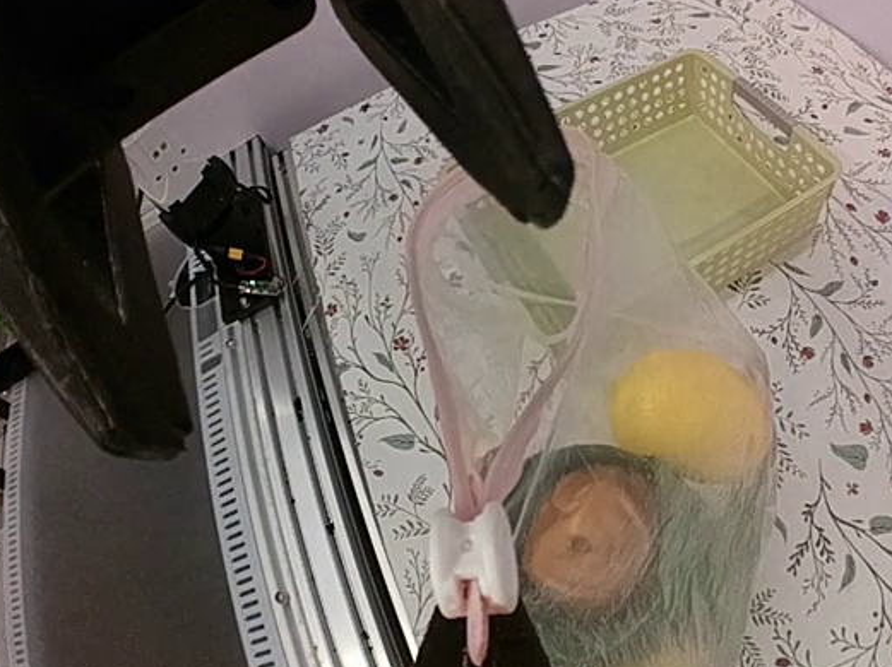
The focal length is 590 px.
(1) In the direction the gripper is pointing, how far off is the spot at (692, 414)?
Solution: Approx. 5.1 inches.
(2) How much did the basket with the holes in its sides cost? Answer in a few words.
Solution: Can't tell from the photo.
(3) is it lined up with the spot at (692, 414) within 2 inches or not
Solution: Nope
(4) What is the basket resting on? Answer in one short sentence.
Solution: The basket is on a surface with a leaf and flower pattern.
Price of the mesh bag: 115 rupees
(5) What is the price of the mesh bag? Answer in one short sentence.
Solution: The mesh bag costs 115 rupees.
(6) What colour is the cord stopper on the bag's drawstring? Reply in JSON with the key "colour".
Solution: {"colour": "white"}
